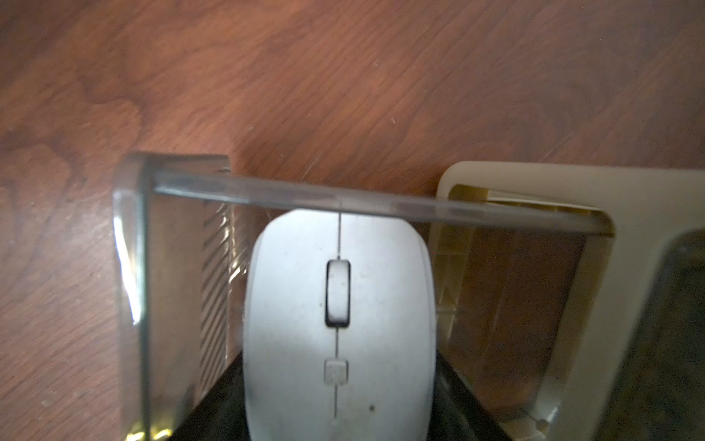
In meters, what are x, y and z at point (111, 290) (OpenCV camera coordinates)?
(-0.101, 0.029, 0.106)

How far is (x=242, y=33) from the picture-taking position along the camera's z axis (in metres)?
0.097

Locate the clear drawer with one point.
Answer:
(131,268)

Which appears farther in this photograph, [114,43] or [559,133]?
[559,133]

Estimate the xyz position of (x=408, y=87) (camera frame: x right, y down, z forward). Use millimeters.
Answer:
(32, -60, 121)

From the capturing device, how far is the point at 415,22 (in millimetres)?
114

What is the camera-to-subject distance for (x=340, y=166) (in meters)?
0.120

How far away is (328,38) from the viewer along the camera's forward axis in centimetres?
10.6

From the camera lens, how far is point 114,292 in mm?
107

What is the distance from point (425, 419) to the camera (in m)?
0.074

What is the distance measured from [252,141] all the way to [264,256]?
0.181ft

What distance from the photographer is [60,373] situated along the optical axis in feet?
0.357

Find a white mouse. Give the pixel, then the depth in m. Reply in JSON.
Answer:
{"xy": [337, 317], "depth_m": 0.073}

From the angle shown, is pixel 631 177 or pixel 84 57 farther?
pixel 84 57

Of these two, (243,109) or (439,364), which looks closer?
(439,364)

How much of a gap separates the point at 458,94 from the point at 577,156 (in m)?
0.102

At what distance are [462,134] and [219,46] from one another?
0.122 m

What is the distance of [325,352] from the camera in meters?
0.072

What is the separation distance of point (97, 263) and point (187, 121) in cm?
6.7
